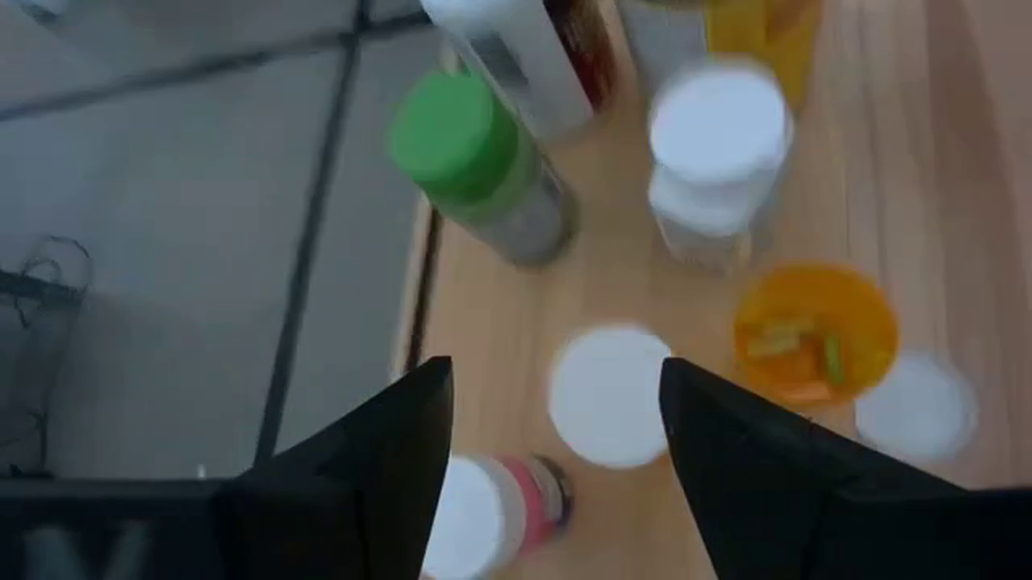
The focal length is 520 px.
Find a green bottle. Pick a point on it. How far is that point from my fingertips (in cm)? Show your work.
Where the fingertips would meet: at (568, 386), depth: about 11.0 cm
Green bottle: at (463, 150), depth: about 17.8 cm
Ahead = object depth - fingertip depth = 17.8 - 11.0 = 6.8 cm
Right of the fingertips: about -2.9 cm
Down from the fingertips: about -6.8 cm
Straight-line distance = sqrt(ahead^2 + right^2 + down^2) = sqrt(6.8^2 + (-2.9)^2 + (-6.8)^2) = 10.0 cm
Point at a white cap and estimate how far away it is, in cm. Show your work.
Position in the image: (603, 397)
Edge pixels: (606, 466), (611, 327)
Size in pixels = sqrt((611 - 606)^2 + (466 - 327)^2) = 139 px
Actual size: about 4.4 cm
Depth = focal length * actual size / size in pixels = 520 * 4.4 / 139 = 16.5 cm
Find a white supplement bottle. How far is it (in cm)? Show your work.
Position in the image: (721, 128)
Edge pixels: (656, 164), (783, 167)
Size in pixels = sqrt((783 - 656)^2 + (167 - 164)^2) = 127 px
Actual size: about 3.9 cm
Depth = focal length * actual size / size in pixels = 520 * 3.9 / 127 = 16.0 cm
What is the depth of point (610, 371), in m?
0.170
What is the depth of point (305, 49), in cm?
188.0
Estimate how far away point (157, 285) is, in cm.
185.4
